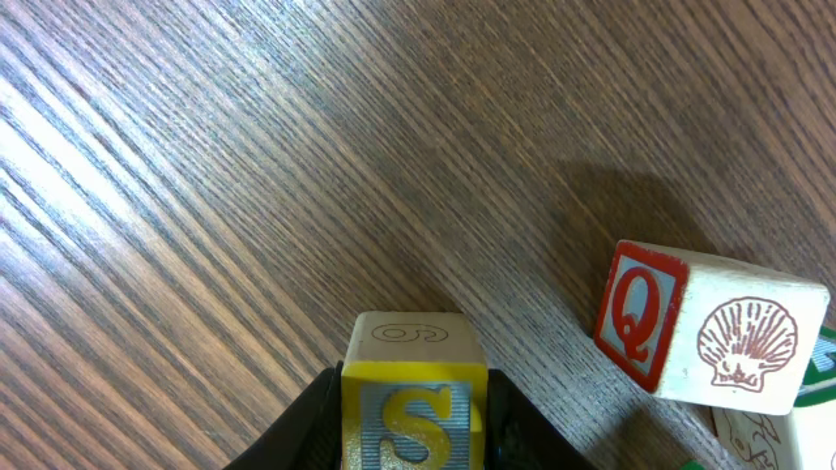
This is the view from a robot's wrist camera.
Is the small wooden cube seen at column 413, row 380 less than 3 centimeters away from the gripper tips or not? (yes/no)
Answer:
yes
